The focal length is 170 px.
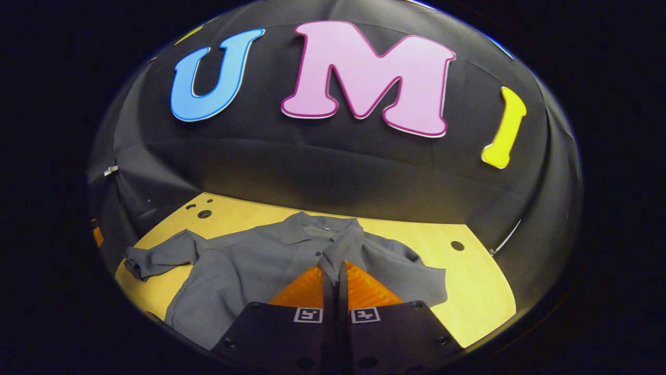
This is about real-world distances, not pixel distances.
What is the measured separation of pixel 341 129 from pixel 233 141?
278mm

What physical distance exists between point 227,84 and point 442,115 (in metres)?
0.496

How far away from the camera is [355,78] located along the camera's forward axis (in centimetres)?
25.8

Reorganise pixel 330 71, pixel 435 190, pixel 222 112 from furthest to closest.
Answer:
1. pixel 435 190
2. pixel 222 112
3. pixel 330 71

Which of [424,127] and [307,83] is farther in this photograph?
[424,127]

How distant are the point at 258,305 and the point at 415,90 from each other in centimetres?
42.0

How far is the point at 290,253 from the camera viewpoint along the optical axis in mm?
366

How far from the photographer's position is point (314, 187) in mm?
452

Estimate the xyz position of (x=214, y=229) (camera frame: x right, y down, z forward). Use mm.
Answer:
(-349, 124, 386)

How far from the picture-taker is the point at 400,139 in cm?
33.8

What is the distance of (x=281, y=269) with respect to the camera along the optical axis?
1.021ft

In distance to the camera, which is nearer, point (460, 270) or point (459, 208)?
point (460, 270)

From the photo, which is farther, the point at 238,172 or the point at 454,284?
the point at 238,172

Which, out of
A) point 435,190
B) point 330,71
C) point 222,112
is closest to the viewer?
point 330,71

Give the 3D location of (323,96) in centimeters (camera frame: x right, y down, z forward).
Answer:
(-2.0, -21.9, 28.8)

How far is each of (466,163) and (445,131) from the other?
5.45 inches

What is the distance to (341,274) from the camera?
0.374 feet

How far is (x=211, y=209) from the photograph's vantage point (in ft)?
1.525

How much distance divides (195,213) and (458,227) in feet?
3.190

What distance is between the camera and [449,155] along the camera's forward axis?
1.131 feet

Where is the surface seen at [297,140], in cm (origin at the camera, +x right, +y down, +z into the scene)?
(-8.2, -13.3, 36.0)

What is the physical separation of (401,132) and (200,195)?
754 mm

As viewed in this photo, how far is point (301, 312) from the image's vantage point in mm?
62
